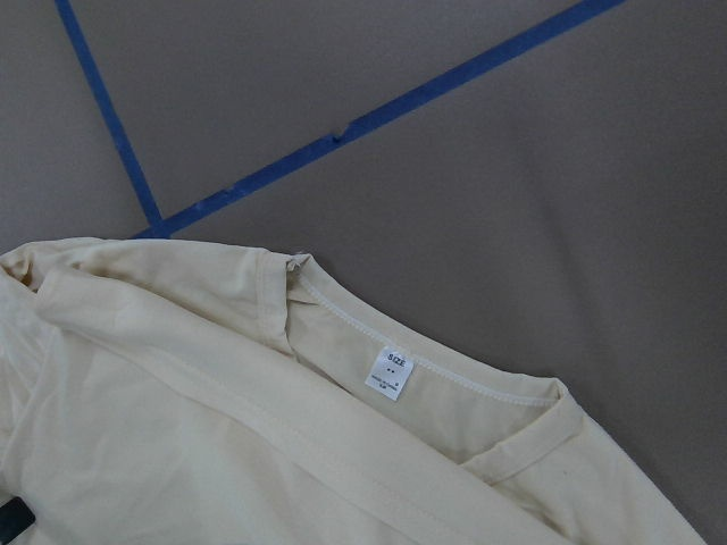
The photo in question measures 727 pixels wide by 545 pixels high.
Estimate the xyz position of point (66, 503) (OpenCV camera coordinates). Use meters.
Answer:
(-0.200, 0.156, 0.351)

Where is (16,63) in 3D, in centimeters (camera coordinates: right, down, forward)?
(-22.9, -13.7, 34.4)

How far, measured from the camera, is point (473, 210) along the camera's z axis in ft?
0.917

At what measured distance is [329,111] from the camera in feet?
0.962

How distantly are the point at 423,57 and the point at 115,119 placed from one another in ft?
0.635

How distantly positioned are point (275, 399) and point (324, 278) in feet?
0.247

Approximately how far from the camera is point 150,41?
31.8cm

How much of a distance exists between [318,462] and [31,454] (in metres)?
0.208

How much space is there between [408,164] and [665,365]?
16.7 centimetres

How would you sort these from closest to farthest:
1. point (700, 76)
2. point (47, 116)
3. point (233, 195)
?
point (700, 76)
point (233, 195)
point (47, 116)

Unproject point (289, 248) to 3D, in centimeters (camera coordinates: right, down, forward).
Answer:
(-4.4, -1.3, 30.5)

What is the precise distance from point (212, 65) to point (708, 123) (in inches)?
10.47

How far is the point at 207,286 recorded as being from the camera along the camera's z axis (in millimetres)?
315

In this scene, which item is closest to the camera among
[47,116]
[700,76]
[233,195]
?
[700,76]

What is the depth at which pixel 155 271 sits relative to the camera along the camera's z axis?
324mm

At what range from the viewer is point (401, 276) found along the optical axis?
290 mm

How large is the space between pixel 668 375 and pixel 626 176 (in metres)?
0.102

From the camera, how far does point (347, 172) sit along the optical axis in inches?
11.57

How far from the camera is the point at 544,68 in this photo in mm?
268

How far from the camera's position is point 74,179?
0.337 metres

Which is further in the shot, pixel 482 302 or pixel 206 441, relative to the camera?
pixel 206 441

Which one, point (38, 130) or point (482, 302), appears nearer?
point (482, 302)

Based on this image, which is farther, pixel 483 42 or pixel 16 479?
pixel 16 479
